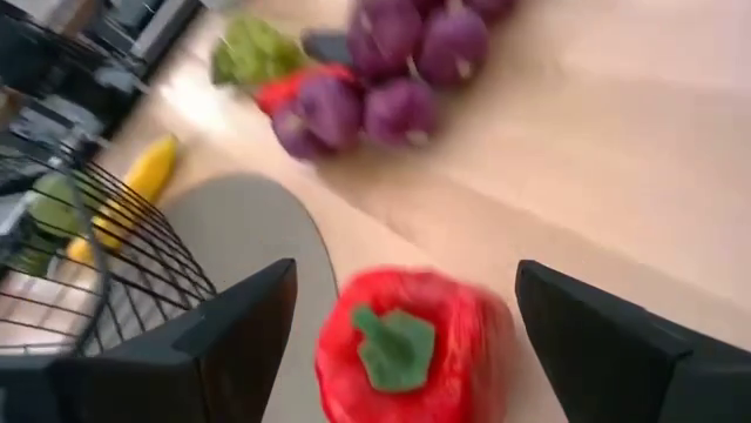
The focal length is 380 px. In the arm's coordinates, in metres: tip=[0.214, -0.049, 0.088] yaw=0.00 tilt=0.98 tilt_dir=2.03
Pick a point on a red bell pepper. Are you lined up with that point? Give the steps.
Red bell pepper: at (410, 341)
Spot straight below the gripper: (460, 302)
Gap right in the image ≈ -0.018 m
Gap up in the image ≈ -0.013 m
Image right, in the arm's axes = (cos(yaw), sin(yaw)) = (cos(0.00), sin(0.00)) = (1.000, 0.000)
Image up, in the arm's axes = (-sin(yaw), cos(yaw)) = (0.000, 1.000)
Move = gap right × image right + gap up × image up = -0.018 × (1.000, 0.000) + (-0.013) × (0.000, 1.000) = (-0.018, -0.013) m
New position = tip + move = (0.214, -0.049) + (-0.018, -0.013) = (0.196, -0.062) m
Distance to move = √((-0.018)² + (-0.013)²) = 0.022 m
Lined up (within 0.02 m)? 0.022 ≥ 0.02, so no
